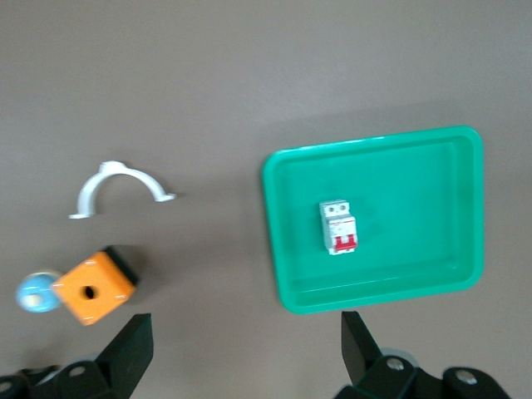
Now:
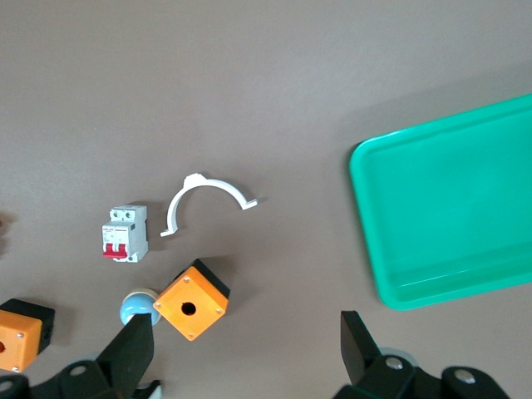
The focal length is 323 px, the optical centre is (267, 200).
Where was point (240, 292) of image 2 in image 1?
[149, 282]
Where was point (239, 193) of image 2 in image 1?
[157, 186]
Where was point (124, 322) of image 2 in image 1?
[22, 301]
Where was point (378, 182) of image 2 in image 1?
[290, 192]
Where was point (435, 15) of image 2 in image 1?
[354, 48]
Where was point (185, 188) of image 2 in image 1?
[102, 173]
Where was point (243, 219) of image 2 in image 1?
[159, 211]
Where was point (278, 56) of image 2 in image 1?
[208, 60]
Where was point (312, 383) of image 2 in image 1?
[212, 378]
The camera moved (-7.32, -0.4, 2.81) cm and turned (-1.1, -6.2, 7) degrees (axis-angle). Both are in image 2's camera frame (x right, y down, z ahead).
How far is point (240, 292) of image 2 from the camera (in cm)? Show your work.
Match in image 1: (149, 282)
Lens distortion: small
Without the rotation = (149, 282) rotated by (1.1, 6.2, -7) degrees = (198, 284)
Shift in x = 198 - 240 = -42 px
Pixels from centre = 198 - 267 = -69 px
Depth = (focal length * move right - pixels from centre * move ahead) / shift = (323 * (-7.32) - (-69) * 2.81) / (-42) = (-2364.36 - (-193.89)) / (-42) = -2170.47 / (-42) = 51.7 cm
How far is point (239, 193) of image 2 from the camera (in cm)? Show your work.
Match in image 1: (157, 186)
Lens distortion: small
Without the rotation = (157, 186) rotated by (1.1, 6.2, -7) degrees = (193, 191)
Shift in x = 193 - 239 = -46 px
Pixels from centre = 193 - 267 = -74 px
Depth = (focal length * move right - pixels from centre * move ahead) / shift = (323 * (-7.32) - (-74) * 2.81) / (-46) = (-2364.36 - (-207.94)) / (-46) = -2156.42 / (-46) = 46.9 cm
